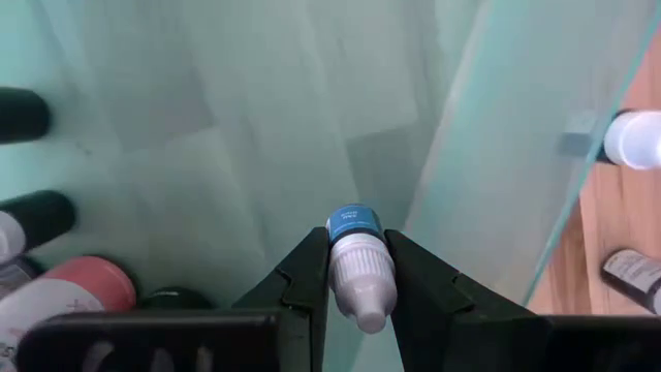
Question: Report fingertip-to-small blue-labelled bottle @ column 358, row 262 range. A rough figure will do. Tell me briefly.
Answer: I estimate 28 mm.

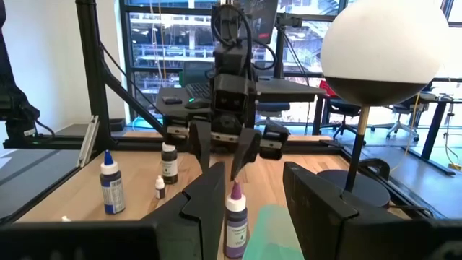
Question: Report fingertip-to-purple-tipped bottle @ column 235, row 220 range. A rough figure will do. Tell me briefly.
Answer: I estimate 234 mm.

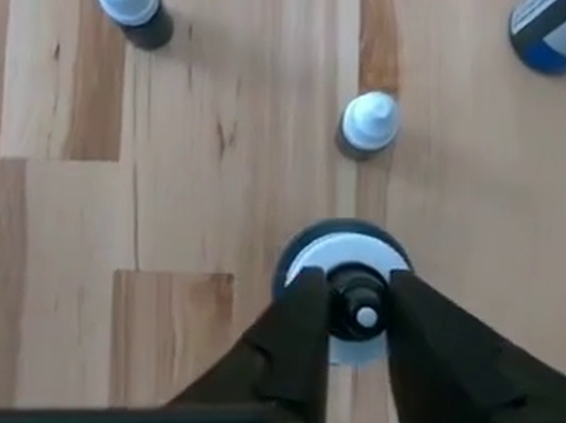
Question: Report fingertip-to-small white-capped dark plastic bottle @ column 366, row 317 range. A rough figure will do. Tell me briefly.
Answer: I estimate 12 mm.

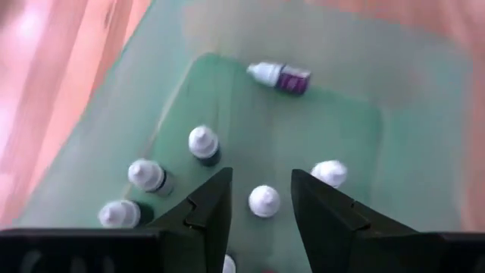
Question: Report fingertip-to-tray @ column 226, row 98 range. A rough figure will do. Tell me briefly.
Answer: I estimate 104 mm.

